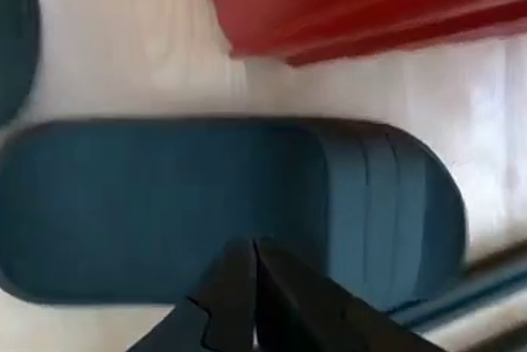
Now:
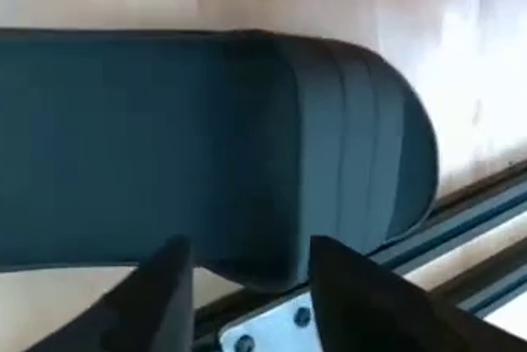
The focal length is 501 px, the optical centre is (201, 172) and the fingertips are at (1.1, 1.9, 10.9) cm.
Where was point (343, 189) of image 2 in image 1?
[368, 248]
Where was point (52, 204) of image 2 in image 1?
[134, 252]
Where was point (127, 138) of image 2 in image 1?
[191, 202]
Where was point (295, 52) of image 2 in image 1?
[325, 132]
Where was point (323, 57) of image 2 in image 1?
[349, 135]
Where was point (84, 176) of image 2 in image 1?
[157, 232]
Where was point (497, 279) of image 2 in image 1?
out of view
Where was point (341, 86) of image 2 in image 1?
[365, 159]
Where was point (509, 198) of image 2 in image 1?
out of view
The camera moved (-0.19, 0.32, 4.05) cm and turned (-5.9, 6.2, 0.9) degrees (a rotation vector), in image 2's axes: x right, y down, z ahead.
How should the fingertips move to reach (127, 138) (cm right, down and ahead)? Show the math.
Same point in image 1: (191, 202)
Lens distortion: small
Without the rotation = (191, 202) rotated by (5.9, -6.2, -0.9) degrees = (136, 151)
Shift in y = 151 - 138 = 13 px
Pixels from centre = 151 - 172 = -21 px
Depth = (focal length * move down - pixels from centre * move ahead) / shift = (501 * 0.32 - (-21) * 4.05) / 13 = (160.32 - (-85.05)) / 13 = 245.37 / 13 = 18.9 cm
Right of the camera = (x - centre x) * depth / focal length = (127 - 201) * 18.9 / 501 = -2.8 cm
Down from the camera = (y - centre y) * depth / focal length = (138 - 172) * 18.9 / 501 = -1.3 cm
Offset = (right, down, depth) - fingertips = (-2.8, -1.3, 18.9) - (1.1, 1.9, 10.9) = (-3.9, -3.2, 8.0) cm
Between the fingers? no
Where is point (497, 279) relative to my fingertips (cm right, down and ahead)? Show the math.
Same point in image 1: out of view, so can't triangulate
Estimated depth: about 29.6 cm
Right of the camera: about 17.7 cm
Down from the camera: about 6.4 cm
Offset = (right, down, depth) - fingertips = (17.7, 6.4, 29.6) - (1.1, 1.9, 10.9) = (16.6, 4.5, 18.7) cm
Between the fingers? no
